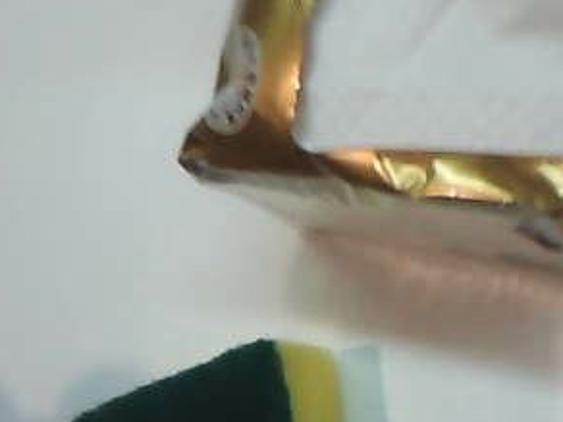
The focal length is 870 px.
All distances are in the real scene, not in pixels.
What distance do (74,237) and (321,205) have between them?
0.491ft

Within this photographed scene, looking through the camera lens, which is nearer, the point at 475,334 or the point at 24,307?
the point at 475,334

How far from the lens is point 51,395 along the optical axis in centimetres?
31.2

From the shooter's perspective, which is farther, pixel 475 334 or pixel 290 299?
pixel 290 299

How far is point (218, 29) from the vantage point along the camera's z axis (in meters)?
0.306

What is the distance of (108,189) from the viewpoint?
12.69 inches

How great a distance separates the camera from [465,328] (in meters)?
0.216

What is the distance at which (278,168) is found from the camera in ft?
0.628

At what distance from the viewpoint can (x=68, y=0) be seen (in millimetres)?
371

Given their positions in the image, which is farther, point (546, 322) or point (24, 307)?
point (24, 307)

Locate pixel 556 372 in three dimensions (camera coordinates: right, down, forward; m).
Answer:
(0.063, 0.038, 0.199)

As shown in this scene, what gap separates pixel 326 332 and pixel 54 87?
176 millimetres

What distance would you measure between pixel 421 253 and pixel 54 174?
0.170 metres

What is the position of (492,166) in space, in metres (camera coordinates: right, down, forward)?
(0.039, -0.008, 0.161)

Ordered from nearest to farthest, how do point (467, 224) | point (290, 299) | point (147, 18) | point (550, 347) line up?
point (467, 224), point (550, 347), point (290, 299), point (147, 18)

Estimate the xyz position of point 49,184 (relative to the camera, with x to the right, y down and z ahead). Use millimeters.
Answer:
(-87, -11, 346)

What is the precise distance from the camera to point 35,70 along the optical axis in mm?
373

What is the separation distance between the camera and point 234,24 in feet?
0.674

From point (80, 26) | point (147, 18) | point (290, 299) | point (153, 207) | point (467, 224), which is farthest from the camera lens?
point (80, 26)

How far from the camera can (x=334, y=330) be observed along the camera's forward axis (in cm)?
24.2

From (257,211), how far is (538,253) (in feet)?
0.350

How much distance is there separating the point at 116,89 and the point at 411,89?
0.615 ft
